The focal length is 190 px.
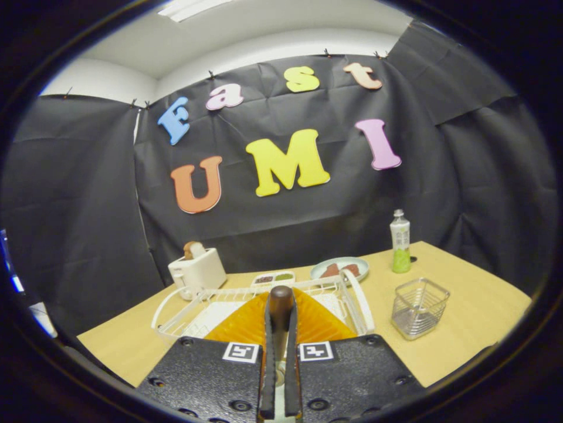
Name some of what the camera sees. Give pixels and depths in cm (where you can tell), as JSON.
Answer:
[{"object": "square metal wire basket", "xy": [419, 307]}, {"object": "white wire dish rack", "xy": [185, 314]}, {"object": "white toaster", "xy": [198, 271], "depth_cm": 53.6}, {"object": "pale wood-grain table", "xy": [463, 305]}, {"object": "pale round dish", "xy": [341, 264], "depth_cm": 66.3}]

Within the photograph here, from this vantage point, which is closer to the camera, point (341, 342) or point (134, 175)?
point (341, 342)

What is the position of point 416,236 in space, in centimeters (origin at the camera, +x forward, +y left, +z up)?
(76.7, -67.9, -13.9)

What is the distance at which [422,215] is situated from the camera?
0.75 meters

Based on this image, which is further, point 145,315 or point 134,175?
point 134,175

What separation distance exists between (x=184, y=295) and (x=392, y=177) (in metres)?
1.04

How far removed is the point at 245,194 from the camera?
89.8 centimetres

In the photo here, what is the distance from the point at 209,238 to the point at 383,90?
137.5cm

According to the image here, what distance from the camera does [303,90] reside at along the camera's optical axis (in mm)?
827

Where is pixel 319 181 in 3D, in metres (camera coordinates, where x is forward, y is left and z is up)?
(0.856, -0.178, 0.158)

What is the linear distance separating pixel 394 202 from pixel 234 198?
2.546ft

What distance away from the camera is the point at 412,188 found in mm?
763

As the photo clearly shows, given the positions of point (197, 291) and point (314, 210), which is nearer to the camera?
point (197, 291)

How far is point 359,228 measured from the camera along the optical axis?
32.64 inches

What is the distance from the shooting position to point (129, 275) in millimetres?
750

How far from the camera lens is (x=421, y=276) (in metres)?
0.39

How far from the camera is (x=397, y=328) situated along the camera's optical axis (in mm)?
229

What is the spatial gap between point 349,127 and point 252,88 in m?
0.60
